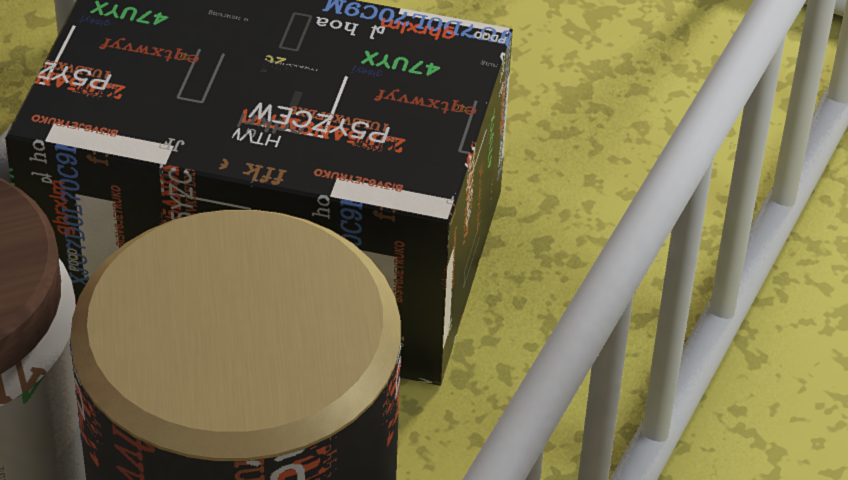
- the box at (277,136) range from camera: 64.8 cm
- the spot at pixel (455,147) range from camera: 64.7 cm
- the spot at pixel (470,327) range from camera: 69.2 cm
